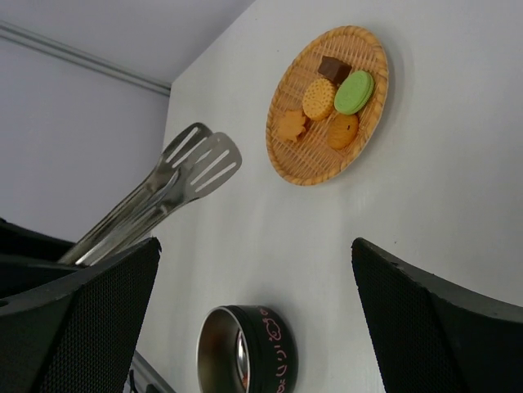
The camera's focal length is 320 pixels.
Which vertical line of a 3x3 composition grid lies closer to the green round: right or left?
right
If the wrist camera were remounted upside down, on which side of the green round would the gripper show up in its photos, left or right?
right
